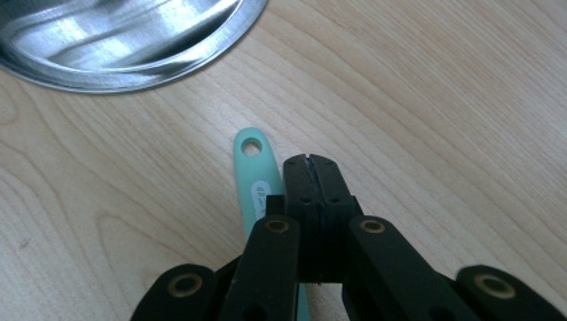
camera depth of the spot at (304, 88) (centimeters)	12.7
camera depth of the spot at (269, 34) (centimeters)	13.3
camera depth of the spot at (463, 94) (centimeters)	13.2
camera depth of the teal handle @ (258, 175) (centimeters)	11.5
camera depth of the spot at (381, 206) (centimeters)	11.8
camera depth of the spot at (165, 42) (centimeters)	12.6
